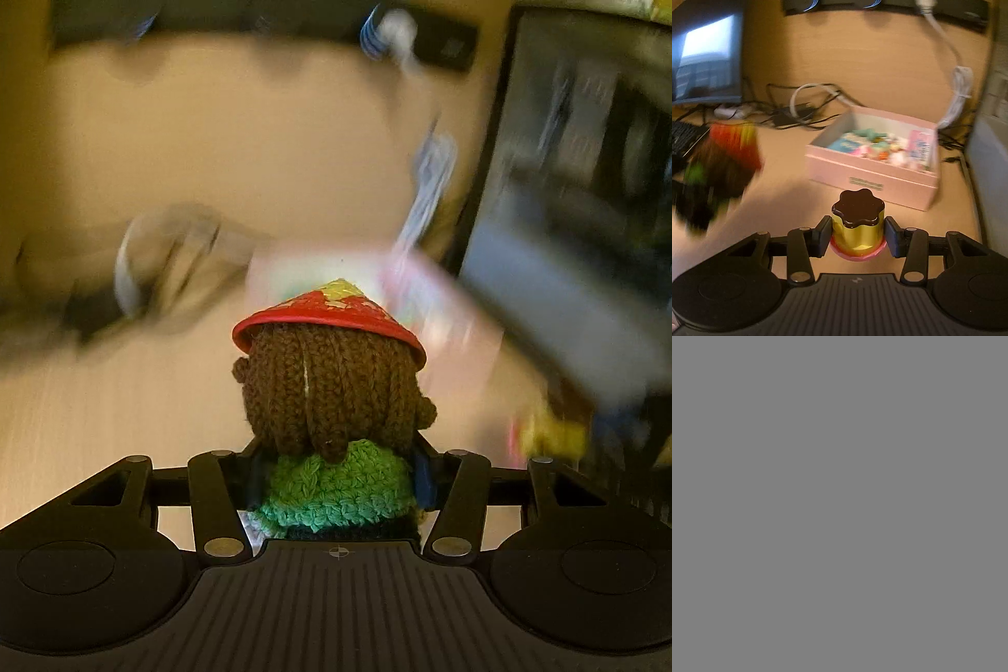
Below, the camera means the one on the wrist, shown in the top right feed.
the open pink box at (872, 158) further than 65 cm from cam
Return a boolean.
False
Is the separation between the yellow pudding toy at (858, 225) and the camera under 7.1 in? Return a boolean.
True
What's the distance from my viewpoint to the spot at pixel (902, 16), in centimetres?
31.1 cm
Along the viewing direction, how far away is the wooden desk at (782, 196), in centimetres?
29.3 cm
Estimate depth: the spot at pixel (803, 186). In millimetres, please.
313 mm
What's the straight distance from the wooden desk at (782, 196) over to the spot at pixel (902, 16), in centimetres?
43.5 cm
